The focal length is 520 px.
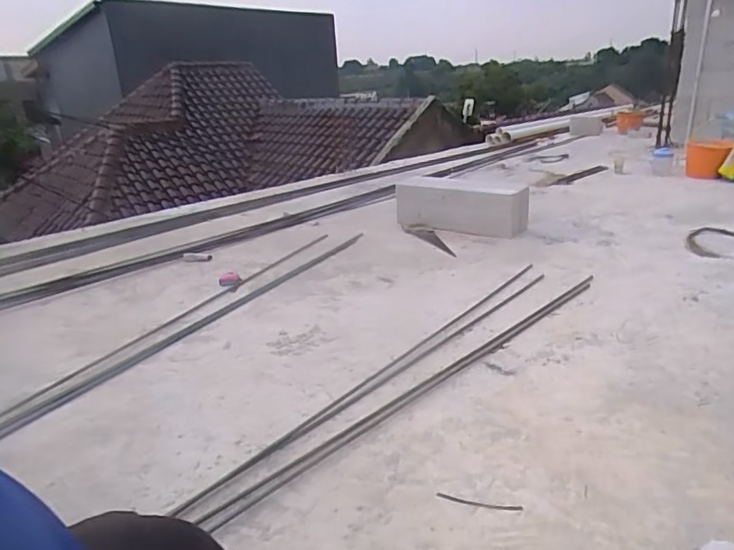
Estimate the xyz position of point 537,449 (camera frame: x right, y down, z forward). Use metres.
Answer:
(0.343, 0.353, 1.032)

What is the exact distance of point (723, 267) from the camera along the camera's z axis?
1953mm

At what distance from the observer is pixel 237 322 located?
179.5 cm

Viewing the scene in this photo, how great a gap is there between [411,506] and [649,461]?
48.1 cm

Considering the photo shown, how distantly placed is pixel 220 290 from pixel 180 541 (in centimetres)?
181.9

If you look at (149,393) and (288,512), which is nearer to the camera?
(288,512)

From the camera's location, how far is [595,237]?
245.5 cm

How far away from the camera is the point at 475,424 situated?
43.01 inches

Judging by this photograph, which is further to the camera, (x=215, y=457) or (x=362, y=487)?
(x=215, y=457)

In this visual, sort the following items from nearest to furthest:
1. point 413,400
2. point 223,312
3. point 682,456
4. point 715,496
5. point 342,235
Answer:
point 715,496, point 682,456, point 413,400, point 223,312, point 342,235

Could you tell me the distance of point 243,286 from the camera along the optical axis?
2073 millimetres

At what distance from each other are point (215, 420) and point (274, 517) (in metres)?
0.369

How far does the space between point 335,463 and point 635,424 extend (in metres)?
0.649

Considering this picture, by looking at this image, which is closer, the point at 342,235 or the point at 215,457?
the point at 215,457

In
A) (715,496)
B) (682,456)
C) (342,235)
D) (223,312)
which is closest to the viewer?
(715,496)

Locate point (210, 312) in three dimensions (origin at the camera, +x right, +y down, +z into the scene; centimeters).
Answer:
(-56.3, 13.4, 190.0)

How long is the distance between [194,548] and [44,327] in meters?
1.816

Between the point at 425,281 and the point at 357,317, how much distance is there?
374mm

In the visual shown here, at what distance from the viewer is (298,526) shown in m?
0.901

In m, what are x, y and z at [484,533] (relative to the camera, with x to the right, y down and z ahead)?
(0.192, 0.423, 0.841)

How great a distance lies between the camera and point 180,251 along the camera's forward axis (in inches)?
106.53

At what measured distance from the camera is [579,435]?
106.7 cm

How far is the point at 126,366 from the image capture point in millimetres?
1553
